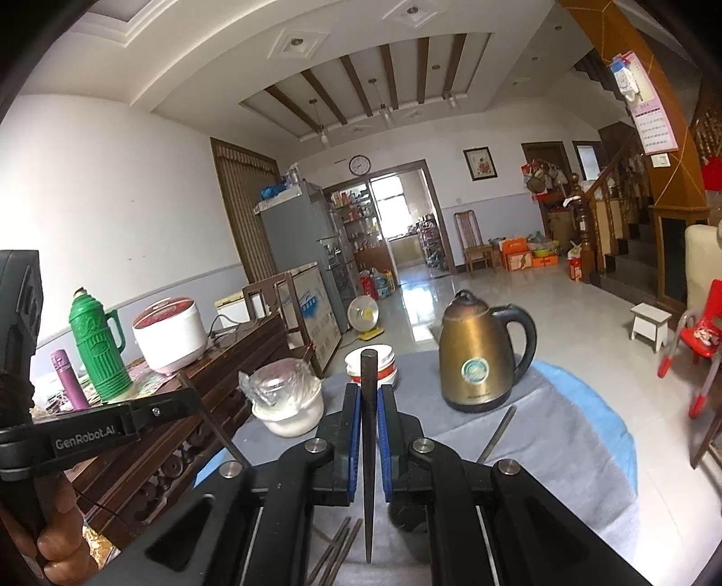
Prompt: Estimate how far the surface at (312, 356) lies from the surface at (425, 456) in the physical scene. Use feet. Round it.
Response: 6

Prompt: Between the surface at (459, 218) and the surface at (307, 415), which is further from where the shot was taken?
Response: surface at (459, 218)

Prompt: Please report the distance between the lens and the surface at (213, 166). Use feet. Round it.
Response: 7

Prompt: Is the distance from the camera to the surface at (568, 487) greater than the distance to the surface at (312, 356)?
Response: No

Prompt: Depth reading at the surface at (297, 121)? Use feet. Round it.
Response: 9

